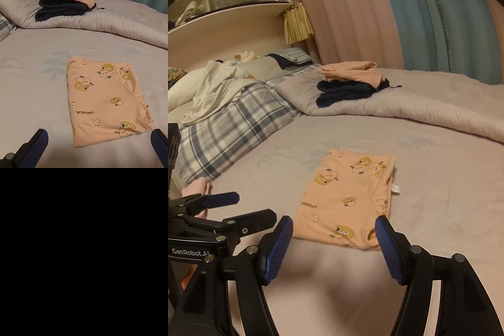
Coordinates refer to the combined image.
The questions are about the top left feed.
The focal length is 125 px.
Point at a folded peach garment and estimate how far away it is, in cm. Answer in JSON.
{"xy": [106, 100], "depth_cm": 20.6}
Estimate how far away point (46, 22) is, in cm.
37.6
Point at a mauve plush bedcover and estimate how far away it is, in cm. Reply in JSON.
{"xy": [6, 92], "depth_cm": 21.0}
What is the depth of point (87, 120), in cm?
18.6
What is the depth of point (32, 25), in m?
0.38
